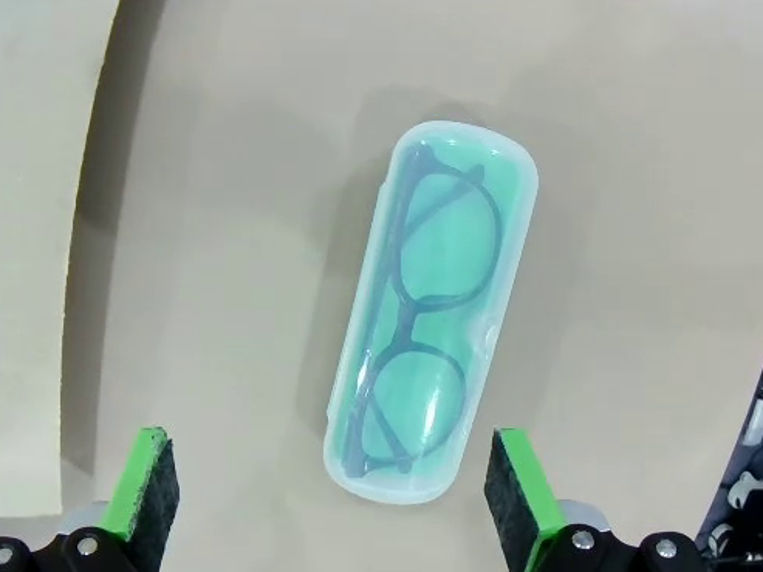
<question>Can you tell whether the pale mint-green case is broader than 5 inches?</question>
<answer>No.</answer>
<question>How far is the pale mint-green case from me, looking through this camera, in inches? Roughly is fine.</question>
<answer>9</answer>
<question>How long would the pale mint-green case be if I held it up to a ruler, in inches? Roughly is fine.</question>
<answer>7</answer>
